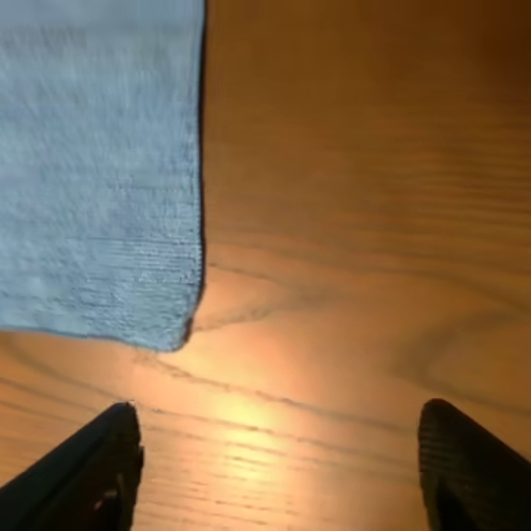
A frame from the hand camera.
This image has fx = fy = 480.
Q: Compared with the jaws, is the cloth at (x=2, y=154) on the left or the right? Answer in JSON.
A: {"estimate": "left"}
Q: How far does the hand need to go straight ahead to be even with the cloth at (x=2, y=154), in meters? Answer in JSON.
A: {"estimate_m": 0.196}
